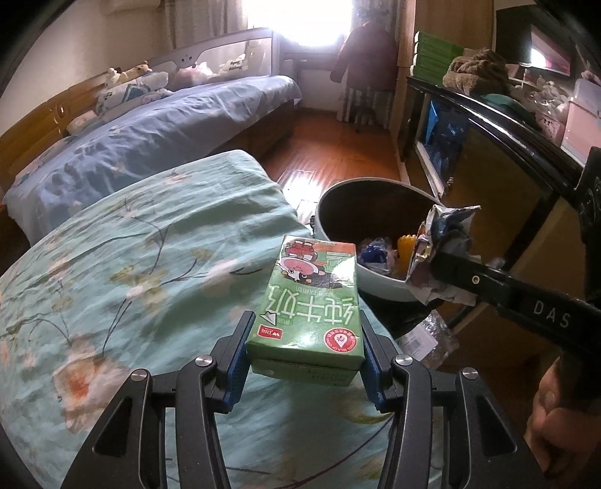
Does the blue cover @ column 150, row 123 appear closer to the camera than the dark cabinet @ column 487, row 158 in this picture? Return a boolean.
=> false
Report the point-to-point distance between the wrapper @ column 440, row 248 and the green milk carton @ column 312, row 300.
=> roughly 9.0 cm
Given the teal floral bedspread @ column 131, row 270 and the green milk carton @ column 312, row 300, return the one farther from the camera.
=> the teal floral bedspread
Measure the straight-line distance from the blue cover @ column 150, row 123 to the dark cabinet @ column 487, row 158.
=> roughly 85.0 cm
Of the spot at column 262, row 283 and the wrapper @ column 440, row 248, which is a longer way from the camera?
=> the spot at column 262, row 283
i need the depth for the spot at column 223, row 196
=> roughly 25.7 cm
